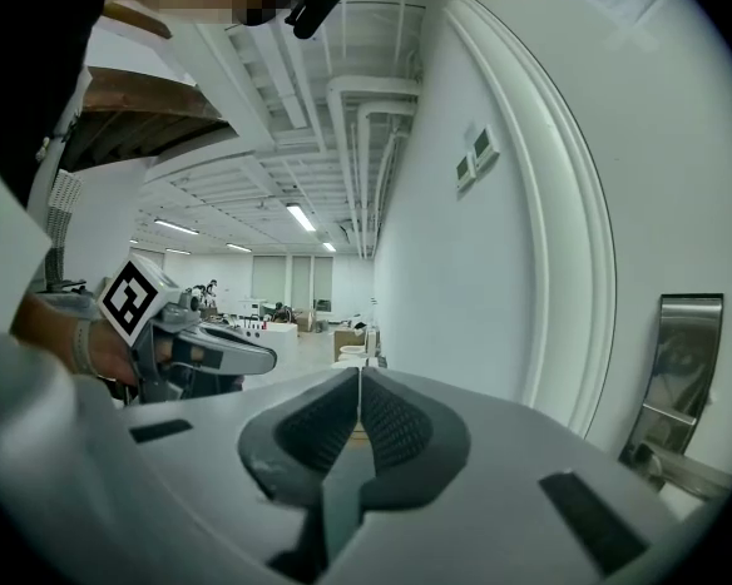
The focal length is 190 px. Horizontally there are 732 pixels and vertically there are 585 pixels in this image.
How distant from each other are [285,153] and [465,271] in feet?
5.825

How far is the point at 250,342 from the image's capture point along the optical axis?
0.625 ft

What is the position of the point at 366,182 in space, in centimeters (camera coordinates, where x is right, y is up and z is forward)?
(0.9, 108.8, 168.6)

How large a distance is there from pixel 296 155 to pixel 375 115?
0.817 metres

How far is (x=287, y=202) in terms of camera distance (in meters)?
2.421

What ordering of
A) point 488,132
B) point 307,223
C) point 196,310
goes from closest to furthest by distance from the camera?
point 196,310
point 488,132
point 307,223

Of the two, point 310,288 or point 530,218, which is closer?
point 530,218

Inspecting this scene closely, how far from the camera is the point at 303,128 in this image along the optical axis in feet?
3.681

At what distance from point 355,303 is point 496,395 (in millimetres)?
3710

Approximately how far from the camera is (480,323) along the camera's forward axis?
0.421m

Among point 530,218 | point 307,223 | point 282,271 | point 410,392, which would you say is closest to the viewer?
point 410,392

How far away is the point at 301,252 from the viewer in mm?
3764

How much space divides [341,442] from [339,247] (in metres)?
3.632

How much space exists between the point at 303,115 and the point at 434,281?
135.4 centimetres

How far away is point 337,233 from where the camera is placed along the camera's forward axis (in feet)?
10.591

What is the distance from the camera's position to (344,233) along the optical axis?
329.3 centimetres

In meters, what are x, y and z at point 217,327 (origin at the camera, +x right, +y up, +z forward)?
(-0.180, -0.046, 0.194)

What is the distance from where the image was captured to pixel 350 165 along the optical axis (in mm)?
1481

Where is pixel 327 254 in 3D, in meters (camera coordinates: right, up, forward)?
(-0.818, 0.800, 3.929)

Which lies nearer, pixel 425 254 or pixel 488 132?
pixel 488 132

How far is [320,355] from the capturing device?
3.727 metres

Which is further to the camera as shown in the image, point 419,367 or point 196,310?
point 419,367

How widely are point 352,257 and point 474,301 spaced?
11.693ft
